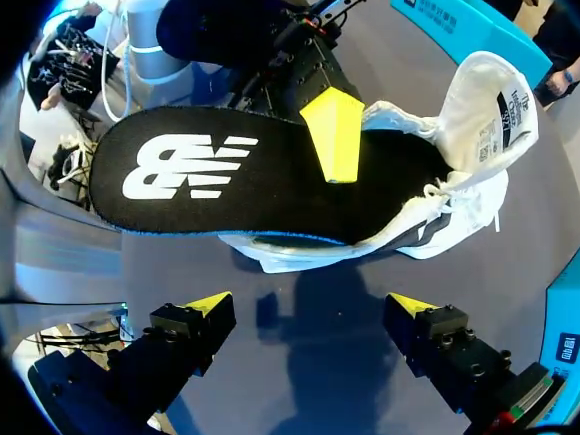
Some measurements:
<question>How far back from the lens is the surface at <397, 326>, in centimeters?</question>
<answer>8.4 centimeters.</answer>
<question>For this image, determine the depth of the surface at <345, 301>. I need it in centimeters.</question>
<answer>18.7 centimeters.</answer>
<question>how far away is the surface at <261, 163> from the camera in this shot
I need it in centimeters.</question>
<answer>7.9 centimeters.</answer>
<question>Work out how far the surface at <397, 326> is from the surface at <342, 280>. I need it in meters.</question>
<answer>0.109 meters.</answer>
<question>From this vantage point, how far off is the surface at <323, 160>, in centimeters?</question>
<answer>8.7 centimeters.</answer>
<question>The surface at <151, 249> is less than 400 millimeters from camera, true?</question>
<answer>Yes.</answer>
